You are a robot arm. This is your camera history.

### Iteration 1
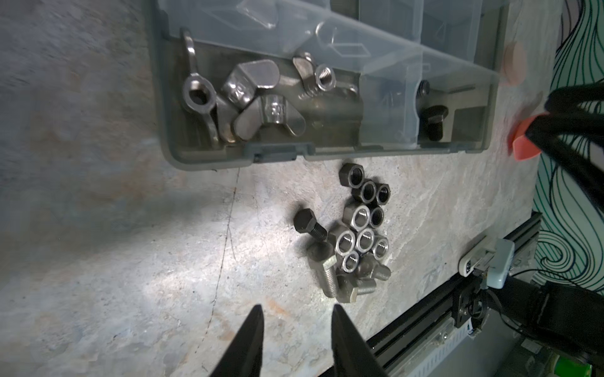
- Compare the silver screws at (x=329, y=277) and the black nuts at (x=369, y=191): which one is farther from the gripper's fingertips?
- the black nuts

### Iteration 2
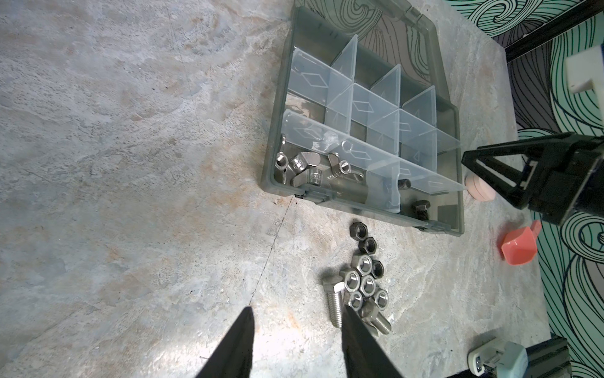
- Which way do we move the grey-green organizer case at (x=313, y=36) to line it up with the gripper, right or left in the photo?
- left
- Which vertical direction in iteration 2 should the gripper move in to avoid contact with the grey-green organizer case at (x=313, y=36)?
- down
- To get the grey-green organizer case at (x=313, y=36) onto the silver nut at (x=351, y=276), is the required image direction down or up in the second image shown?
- down
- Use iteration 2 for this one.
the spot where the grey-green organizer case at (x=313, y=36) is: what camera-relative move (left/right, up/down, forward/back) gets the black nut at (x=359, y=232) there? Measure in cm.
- left 6.3cm, up 23.2cm and back 1.8cm
